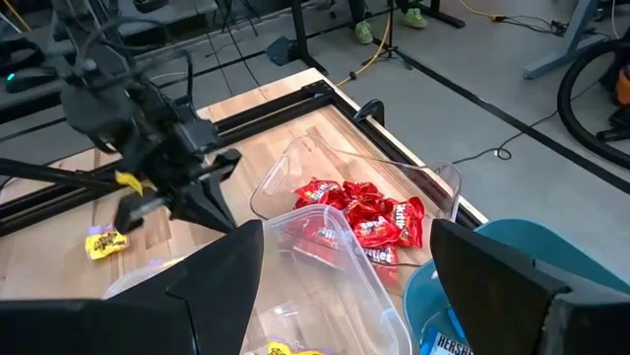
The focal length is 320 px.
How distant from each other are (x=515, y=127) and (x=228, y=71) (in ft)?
7.200

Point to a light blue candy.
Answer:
[445, 342]

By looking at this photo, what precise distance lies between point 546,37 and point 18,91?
3159mm

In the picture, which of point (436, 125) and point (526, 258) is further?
point (436, 125)

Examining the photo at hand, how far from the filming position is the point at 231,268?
0.254ft

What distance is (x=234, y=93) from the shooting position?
2442 mm

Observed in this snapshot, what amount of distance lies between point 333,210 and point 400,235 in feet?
0.521

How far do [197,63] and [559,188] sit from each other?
286.7 centimetres

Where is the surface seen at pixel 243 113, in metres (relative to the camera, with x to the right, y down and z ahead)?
(-0.179, -0.145, 0.735)

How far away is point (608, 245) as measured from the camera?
1295 millimetres

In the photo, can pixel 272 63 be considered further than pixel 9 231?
Yes

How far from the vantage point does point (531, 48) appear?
93.94 inches

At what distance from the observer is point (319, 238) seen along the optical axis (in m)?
0.391

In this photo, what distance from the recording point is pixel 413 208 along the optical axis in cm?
48.9

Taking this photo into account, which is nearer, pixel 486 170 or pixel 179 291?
pixel 179 291

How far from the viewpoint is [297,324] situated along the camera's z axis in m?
0.412

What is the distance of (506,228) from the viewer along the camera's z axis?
1.137ft

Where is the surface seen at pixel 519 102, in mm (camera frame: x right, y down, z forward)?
(1243, -469, 1985)
